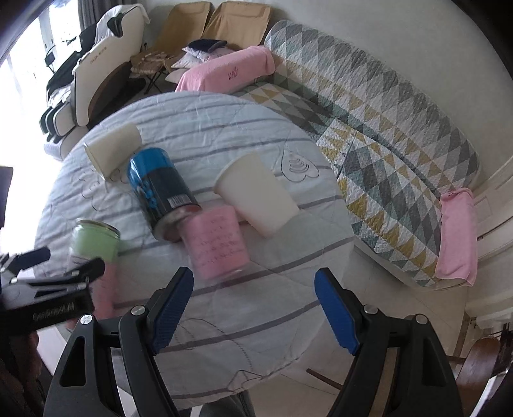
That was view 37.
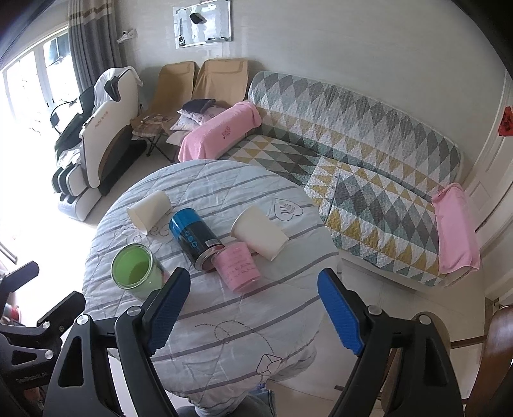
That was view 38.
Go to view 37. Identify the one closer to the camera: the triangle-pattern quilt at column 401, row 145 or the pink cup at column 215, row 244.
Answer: pink cup
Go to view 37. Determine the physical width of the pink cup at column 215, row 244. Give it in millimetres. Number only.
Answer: 60
